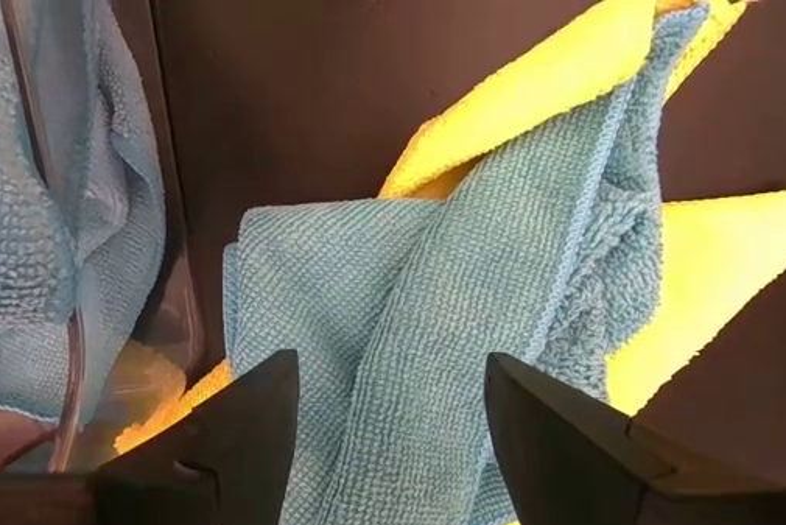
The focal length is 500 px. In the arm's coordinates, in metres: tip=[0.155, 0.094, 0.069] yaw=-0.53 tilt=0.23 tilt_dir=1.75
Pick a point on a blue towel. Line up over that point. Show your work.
Blue towel: pixel (473, 312)
Going straight down, the gripper lands at: (403, 345)
Error right in the picture ≈ 0.017 m
Error up in the picture ≈ 0.008 m
Picture right, in the arm's axes = (cos(yaw), sin(yaw)) = (cos(-0.53), sin(-0.53)) = (0.863, -0.506)
Picture up, in the arm's axes = (-sin(yaw), cos(yaw)) = (0.506, 0.863)
Move = error right × picture right + error up × picture up = 0.017 × (0.863, -0.506) + 0.008 × (0.506, 0.863) = (0.019, -0.002) m
New position = tip + move = (0.155, 0.094) + (0.019, -0.002) = (0.174, 0.092) m
Distance to move = √(0.019² + (-0.002)²) = 0.019 m
Already lined up (within 0.02 m)? 0.019 < 0.02, so yes
